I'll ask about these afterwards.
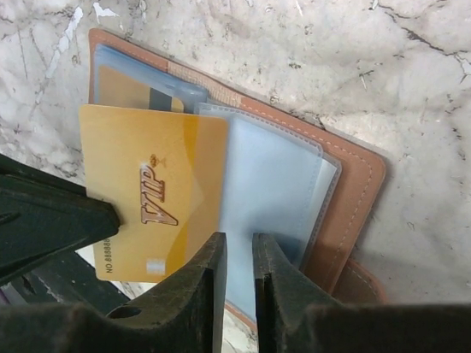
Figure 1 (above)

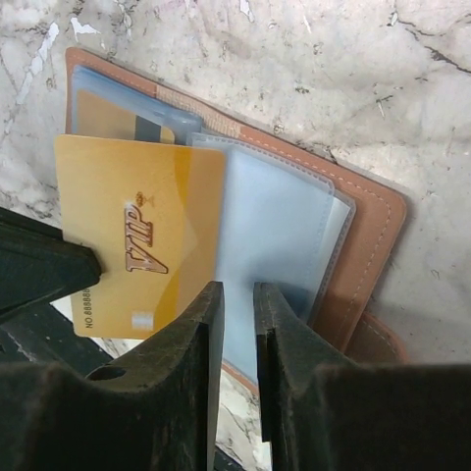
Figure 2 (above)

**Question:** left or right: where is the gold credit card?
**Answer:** Left.

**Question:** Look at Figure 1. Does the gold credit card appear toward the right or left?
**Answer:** Left.

